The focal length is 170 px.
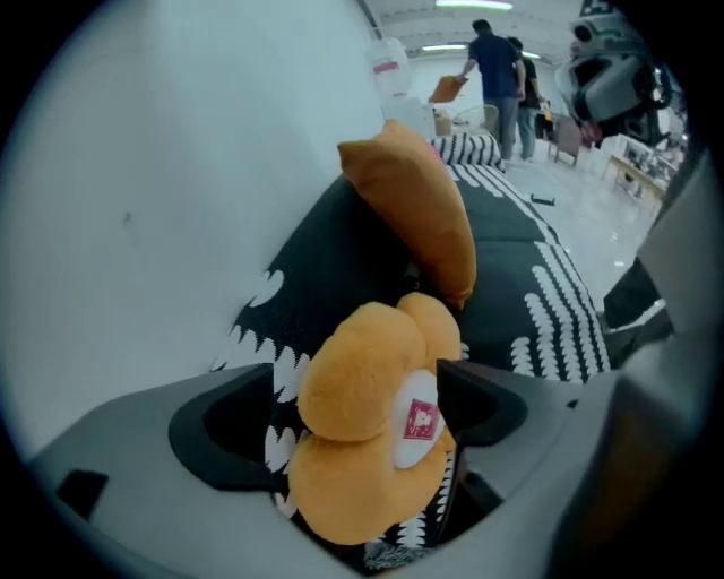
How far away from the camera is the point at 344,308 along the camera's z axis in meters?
0.220

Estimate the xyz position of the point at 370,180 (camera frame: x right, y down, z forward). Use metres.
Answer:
(0.011, -0.137, 0.204)

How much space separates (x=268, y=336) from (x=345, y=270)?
127 millimetres

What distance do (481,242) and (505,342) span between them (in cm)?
28.7

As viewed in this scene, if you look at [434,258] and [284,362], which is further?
[434,258]

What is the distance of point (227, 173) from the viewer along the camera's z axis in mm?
140

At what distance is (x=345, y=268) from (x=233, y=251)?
140 millimetres

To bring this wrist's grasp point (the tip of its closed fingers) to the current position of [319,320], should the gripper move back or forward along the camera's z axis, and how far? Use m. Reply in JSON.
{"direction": "forward", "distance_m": 0.085}

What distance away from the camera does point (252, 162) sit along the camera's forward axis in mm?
166

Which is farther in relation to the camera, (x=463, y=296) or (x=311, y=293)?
(x=463, y=296)

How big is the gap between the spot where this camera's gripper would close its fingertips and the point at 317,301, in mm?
113

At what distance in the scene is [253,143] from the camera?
0.528 ft

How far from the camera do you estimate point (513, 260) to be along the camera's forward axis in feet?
1.135

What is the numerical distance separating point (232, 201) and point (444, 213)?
0.277m

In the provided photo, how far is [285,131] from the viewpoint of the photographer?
0.669 ft

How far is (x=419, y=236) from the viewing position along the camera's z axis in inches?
9.96

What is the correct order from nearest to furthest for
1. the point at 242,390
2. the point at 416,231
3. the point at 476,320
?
the point at 242,390 < the point at 416,231 < the point at 476,320

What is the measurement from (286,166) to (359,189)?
0.119 meters

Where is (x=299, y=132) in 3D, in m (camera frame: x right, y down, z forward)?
(-0.110, -0.266, 0.231)

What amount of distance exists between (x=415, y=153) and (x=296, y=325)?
263mm

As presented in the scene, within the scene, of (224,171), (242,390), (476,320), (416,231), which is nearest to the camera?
(242,390)

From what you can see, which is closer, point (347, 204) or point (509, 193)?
point (347, 204)

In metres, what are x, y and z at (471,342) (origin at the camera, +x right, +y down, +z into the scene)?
(0.206, 0.110, 0.280)

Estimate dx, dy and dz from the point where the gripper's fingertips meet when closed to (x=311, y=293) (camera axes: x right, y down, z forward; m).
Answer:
(-0.067, -0.042, 0.087)

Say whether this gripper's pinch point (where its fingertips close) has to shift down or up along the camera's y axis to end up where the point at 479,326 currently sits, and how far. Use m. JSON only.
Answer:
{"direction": "down", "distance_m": 0.030}

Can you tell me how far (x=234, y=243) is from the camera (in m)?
0.158

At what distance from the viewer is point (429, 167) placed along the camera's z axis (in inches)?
7.89
